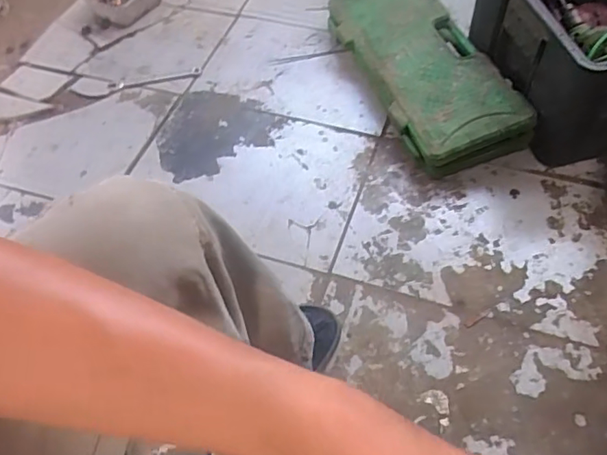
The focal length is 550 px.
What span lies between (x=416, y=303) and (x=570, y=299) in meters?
0.222

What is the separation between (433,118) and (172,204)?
0.686 meters

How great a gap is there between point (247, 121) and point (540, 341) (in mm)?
635

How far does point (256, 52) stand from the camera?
3.823ft

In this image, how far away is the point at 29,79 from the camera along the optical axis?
1.142 meters

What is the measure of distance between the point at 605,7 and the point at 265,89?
2.141 ft

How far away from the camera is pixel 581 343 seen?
0.746 metres

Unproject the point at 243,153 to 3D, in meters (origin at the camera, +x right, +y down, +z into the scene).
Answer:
(-0.109, -0.135, 0.998)

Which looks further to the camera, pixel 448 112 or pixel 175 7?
pixel 175 7

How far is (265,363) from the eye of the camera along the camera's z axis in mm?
223

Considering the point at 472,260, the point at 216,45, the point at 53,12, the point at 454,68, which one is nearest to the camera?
the point at 472,260

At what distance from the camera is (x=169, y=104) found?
3.514 ft

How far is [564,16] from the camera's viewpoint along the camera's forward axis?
92.2 cm

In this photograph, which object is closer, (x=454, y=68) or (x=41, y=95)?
(x=454, y=68)

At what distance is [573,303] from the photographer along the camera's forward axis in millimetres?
778

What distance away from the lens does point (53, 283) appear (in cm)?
23.3

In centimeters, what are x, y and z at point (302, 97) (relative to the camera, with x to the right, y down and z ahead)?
(-0.2, -25.4, 106.5)

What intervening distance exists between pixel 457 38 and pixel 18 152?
2.796 ft

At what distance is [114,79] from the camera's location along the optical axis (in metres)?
1.123

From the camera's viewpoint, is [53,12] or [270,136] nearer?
[270,136]

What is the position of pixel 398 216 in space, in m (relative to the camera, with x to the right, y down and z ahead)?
(0.157, -0.019, 0.894)

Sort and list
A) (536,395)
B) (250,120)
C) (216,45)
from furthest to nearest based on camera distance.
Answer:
(216,45), (250,120), (536,395)

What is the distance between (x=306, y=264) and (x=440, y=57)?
1.486ft
